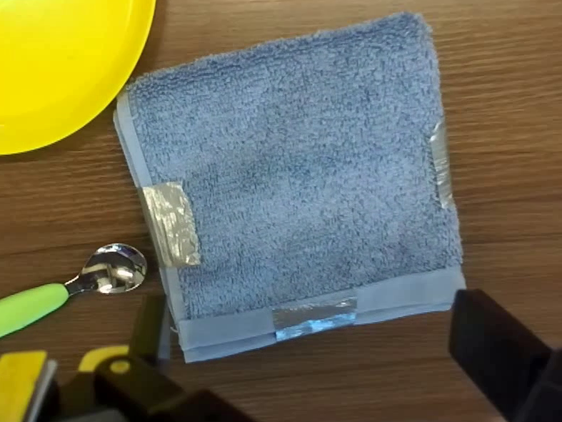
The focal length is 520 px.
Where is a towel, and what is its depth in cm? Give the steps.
Pixel: (286, 125)
Edges: (265, 43), (327, 328)
Apparent size = √((327 - 265)² + (328 - 43)²) = 292 px
Real size ≈ 17.8 cm
Distance = focal length · real size / apparent size = 520 · 17.8 / 292 = 31.7 cm
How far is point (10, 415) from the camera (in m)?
0.097
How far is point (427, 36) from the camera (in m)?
0.280
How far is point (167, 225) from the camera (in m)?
0.313
